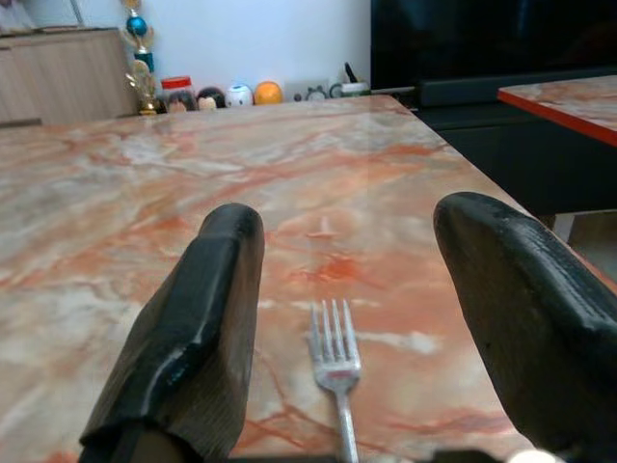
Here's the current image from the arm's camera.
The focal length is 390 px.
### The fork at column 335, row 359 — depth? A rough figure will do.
206 mm

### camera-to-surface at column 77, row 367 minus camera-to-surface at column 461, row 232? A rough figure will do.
128 mm

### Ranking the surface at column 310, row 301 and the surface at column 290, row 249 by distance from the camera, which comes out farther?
The surface at column 290, row 249

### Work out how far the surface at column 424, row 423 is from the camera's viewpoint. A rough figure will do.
170 mm

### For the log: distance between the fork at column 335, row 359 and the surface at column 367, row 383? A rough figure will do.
22 mm

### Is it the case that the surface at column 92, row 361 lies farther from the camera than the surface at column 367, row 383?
Yes

